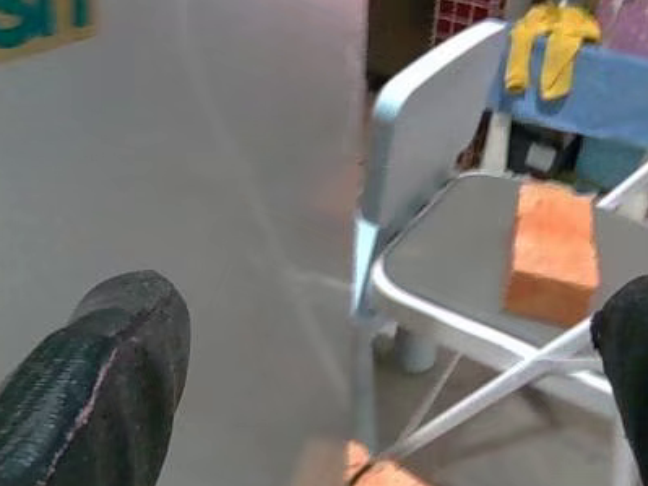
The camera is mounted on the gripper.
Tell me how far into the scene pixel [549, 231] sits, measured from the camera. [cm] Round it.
79 cm
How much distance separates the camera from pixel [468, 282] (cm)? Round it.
79 cm
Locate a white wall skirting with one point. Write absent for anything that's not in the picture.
absent
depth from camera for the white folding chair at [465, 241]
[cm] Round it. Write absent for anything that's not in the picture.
85 cm
